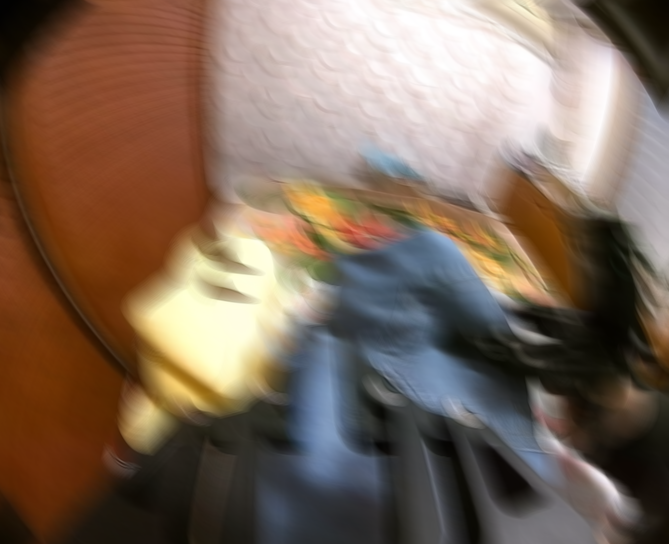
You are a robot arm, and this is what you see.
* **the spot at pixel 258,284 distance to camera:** 44.1 cm.
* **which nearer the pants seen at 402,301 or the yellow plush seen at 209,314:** The pants.
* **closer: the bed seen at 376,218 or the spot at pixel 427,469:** The spot at pixel 427,469.
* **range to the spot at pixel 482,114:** 137.4 cm.
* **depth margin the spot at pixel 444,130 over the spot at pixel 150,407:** 118.9 cm.
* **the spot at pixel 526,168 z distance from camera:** 143.7 cm.
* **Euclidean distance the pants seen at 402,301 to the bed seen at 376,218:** 86.6 cm.
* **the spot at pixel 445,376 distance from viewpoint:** 14.8 cm.
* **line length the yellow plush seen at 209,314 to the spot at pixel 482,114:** 210.7 cm.
